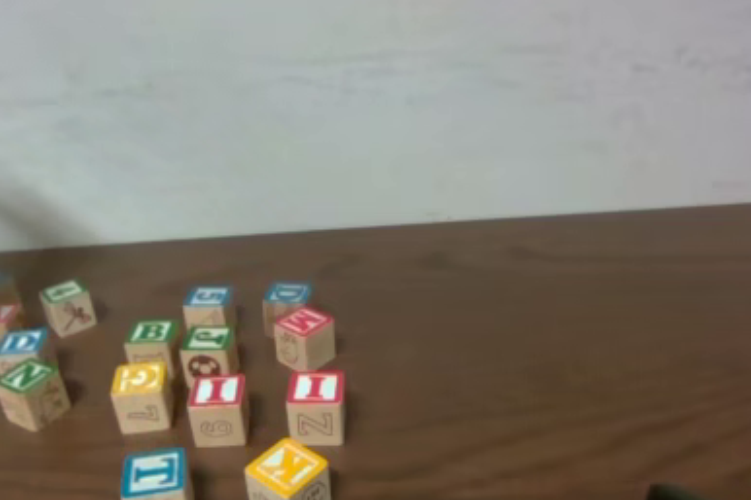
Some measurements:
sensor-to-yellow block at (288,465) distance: 0.304 meters
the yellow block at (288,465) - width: 0.029 meters
